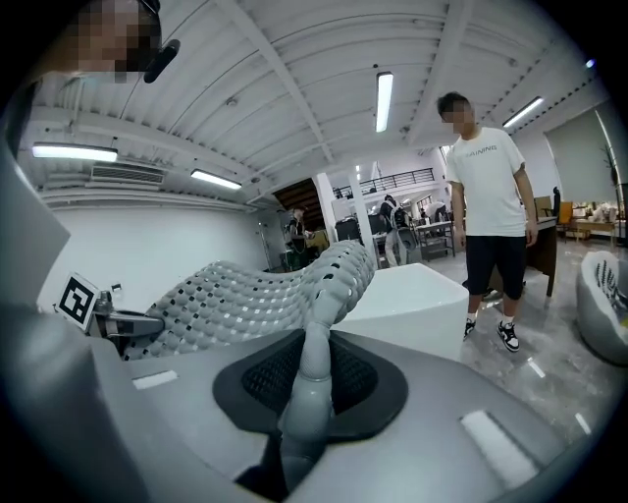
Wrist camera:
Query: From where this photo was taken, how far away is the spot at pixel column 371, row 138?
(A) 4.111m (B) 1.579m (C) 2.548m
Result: C
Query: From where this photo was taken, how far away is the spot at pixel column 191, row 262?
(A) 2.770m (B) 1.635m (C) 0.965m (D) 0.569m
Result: A
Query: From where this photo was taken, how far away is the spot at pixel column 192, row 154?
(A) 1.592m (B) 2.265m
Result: A
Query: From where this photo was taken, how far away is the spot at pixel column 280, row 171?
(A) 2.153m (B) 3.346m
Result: B
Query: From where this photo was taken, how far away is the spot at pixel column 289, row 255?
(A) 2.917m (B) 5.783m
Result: A
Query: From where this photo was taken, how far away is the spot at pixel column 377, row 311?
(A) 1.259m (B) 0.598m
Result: B
